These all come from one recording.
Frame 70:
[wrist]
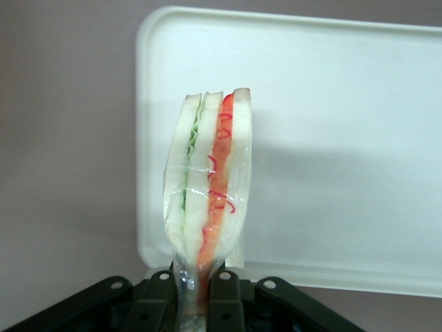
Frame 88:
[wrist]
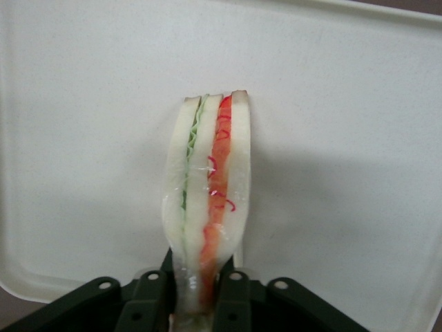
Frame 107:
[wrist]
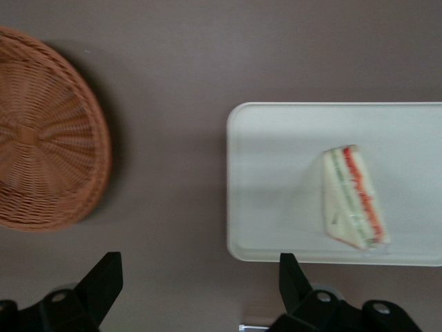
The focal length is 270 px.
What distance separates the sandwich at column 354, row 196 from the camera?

Around 13.9 inches.

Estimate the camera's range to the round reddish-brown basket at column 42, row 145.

16.5 inches from the camera.

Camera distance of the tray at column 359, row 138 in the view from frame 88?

7.7 inches from the camera.

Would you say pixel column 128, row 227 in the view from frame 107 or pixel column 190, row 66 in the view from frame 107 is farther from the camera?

I'd go with pixel column 128, row 227 in the view from frame 107.

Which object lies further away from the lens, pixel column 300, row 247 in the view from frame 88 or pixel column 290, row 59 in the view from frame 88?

I'd go with pixel column 300, row 247 in the view from frame 88.

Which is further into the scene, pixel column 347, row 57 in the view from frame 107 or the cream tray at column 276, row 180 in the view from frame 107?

The cream tray at column 276, row 180 in the view from frame 107 is the more distant one.

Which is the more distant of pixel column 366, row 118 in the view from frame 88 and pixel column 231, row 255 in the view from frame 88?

Pixel column 366, row 118 in the view from frame 88, I'd say.

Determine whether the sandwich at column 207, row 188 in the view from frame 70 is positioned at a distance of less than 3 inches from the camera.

no

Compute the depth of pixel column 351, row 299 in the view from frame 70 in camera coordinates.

I'd estimate 12.2 inches.

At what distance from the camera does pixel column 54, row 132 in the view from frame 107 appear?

Somewhere near 16.2 inches.

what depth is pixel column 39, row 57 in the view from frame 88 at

Somewhere near 7.5 inches.

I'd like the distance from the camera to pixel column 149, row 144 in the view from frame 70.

The depth is 10.6 inches.

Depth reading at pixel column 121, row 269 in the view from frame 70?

The depth is 12.3 inches.

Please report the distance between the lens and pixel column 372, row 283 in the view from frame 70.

Its depth is about 11.9 inches.

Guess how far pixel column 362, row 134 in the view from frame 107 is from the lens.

That's 15.4 inches.

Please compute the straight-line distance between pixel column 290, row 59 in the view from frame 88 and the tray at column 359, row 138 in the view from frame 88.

Estimated: 3.0 inches.

